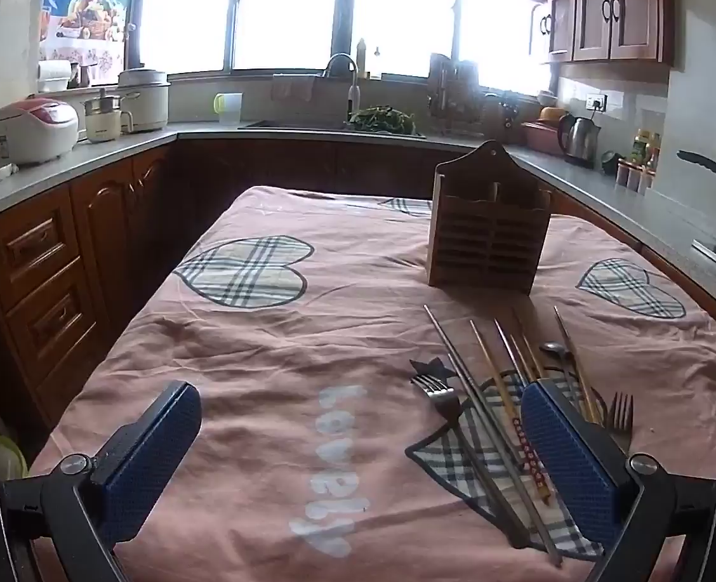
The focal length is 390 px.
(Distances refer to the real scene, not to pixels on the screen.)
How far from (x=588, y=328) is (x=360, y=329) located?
27.6 centimetres

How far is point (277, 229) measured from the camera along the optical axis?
0.610 m

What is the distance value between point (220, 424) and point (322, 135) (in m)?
1.384

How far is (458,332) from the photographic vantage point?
0.397 m

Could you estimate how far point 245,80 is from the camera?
1852 mm

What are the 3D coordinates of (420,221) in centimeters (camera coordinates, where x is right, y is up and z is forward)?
(11.4, 12.6, 70.2)

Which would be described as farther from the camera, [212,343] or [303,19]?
[303,19]

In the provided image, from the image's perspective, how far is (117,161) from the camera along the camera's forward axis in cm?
108.0

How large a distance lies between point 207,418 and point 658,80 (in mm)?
1742

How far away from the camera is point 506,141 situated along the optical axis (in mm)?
1807

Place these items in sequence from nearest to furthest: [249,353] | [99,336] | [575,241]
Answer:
[249,353], [575,241], [99,336]

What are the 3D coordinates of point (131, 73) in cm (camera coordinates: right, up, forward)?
(-103.0, 96.4, 135.1)

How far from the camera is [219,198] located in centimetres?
159.5

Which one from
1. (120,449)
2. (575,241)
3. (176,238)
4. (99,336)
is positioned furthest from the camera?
(176,238)

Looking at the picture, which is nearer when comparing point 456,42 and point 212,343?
point 212,343

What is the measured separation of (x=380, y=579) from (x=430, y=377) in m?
0.188

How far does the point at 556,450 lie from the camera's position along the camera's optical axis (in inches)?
3.30

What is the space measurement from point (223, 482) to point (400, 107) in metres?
2.037

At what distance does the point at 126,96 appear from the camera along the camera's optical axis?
136.1 cm

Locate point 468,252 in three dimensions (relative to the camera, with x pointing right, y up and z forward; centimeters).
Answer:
(13.6, 4.7, 47.0)

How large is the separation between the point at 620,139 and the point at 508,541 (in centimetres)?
179.6

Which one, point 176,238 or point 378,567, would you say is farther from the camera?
point 176,238

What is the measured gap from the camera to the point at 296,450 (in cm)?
25.3
